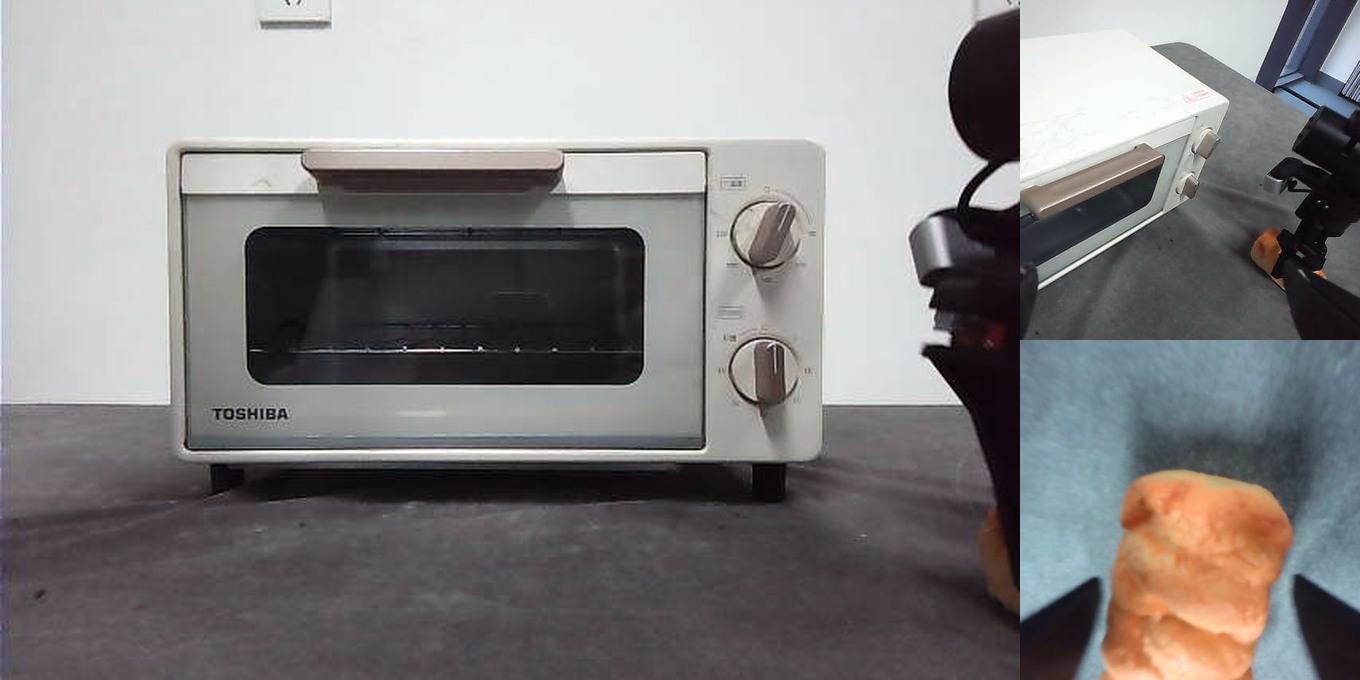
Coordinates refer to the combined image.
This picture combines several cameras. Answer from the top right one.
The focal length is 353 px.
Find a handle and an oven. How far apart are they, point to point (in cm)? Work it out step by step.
Handle: pixel (1089, 179), depth ≈ 29.8 cm
Oven: pixel (1046, 118), depth ≈ 32.4 cm
Gap in the image plane ≈ 7.2 cm
Depth gap = 32.4 - 29.8 = 2.6 cm
Straight-line distance = sqrt(gap in the image plane^2 + depth gap^2) = sqrt(7.2^2 + 2.6^2) = 7.7 cm
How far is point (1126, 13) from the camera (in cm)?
90.5
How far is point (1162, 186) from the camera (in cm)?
47.6
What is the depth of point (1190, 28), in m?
1.133
